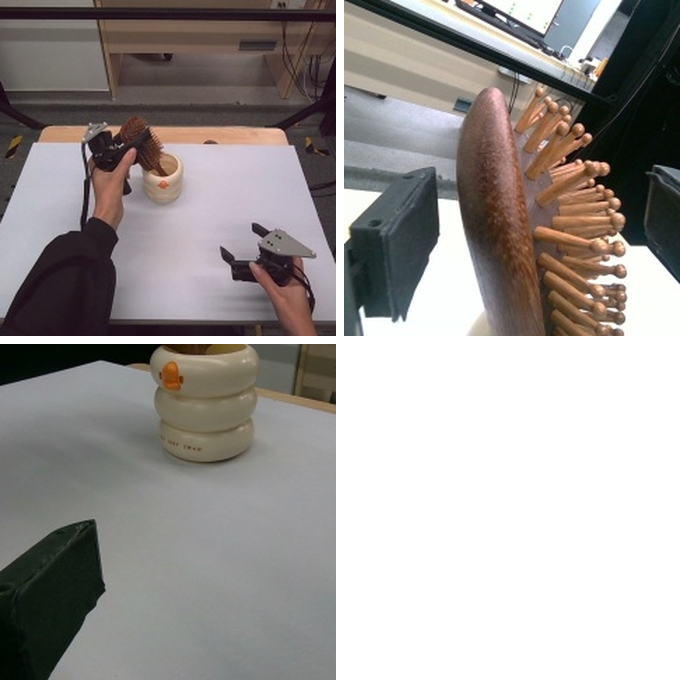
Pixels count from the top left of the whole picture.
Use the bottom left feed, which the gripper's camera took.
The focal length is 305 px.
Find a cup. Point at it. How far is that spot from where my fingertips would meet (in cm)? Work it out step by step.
Where the fingertips would meet: pixel (237, 535), depth ≈ 11.2 cm
Cup: pixel (205, 403), depth ≈ 27.0 cm
Forward = object depth - fingertip depth = 27.0 - 11.2 = 15.8 cm
Right of the fingertips ≈ -1.6 cm
Down from the fingertips ≈ -10.5 cm
Total distance = √(forward² + right² + down²) = √(15.8² + (-1.6)² + (-10.5)²) = 19.0 cm
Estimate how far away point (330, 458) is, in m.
0.32
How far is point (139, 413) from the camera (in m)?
0.41
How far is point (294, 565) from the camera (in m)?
0.21
